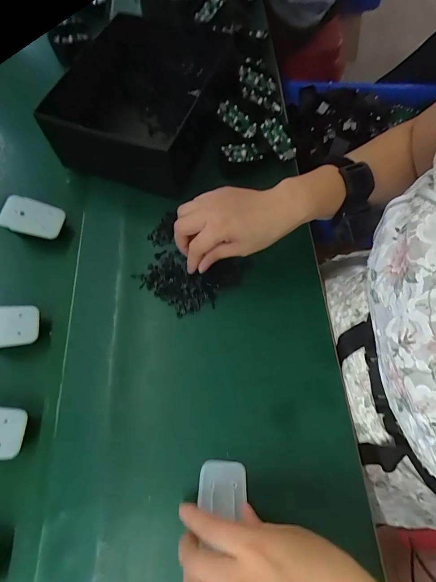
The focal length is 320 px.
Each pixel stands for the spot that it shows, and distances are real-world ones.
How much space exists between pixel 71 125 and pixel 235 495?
422mm

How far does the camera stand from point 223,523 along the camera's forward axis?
24.7 cm

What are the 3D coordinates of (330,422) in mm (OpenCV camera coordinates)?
(120, 139, 339)

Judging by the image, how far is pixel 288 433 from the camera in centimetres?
34.3

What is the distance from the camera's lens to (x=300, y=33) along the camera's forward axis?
2.526 ft

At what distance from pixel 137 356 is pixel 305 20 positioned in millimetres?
861

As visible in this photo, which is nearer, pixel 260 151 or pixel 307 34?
pixel 260 151

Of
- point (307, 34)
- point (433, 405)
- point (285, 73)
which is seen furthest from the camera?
point (285, 73)

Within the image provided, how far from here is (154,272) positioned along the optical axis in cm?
38.8

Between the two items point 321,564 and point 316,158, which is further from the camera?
point 316,158

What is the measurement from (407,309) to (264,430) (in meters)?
0.21

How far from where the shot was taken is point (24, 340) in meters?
0.34

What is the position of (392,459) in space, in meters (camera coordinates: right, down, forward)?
(0.163, 0.158, 0.299)

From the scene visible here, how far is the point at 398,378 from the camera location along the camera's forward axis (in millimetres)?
219

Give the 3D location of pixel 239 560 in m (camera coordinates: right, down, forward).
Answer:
(0.015, 0.188, 0.223)

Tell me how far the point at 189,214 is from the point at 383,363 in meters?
0.23

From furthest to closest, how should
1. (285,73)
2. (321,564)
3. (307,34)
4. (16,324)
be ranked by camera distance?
(285,73)
(307,34)
(16,324)
(321,564)

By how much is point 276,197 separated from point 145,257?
0.17m

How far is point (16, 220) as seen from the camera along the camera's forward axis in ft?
1.25

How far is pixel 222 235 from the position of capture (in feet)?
1.05

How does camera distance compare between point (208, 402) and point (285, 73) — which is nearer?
point (208, 402)

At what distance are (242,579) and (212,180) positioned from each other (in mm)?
406

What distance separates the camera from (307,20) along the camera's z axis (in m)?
0.75
